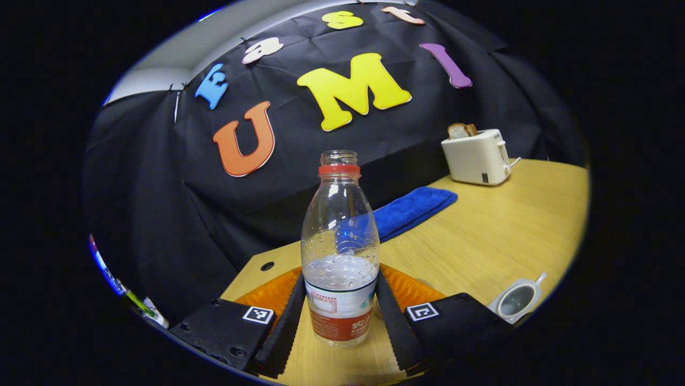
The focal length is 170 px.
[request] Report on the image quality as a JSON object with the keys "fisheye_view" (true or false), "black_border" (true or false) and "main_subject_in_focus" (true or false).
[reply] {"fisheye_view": true, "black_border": true, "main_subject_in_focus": true}
[request] camera to the bottle at (340, 252) distance pls
[reply] About 0.093m
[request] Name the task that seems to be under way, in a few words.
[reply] Gripping a plastic bottle
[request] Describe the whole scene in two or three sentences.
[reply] A gripper with black and orange parts reaches over a light wooden table, with a clear plastic bottle between its fingers. A blue cloth, a white toaster holding bread and a pale cup are also on the table. Behind it hangs a dark curtain with colourful letters spelling "Fast UMI".
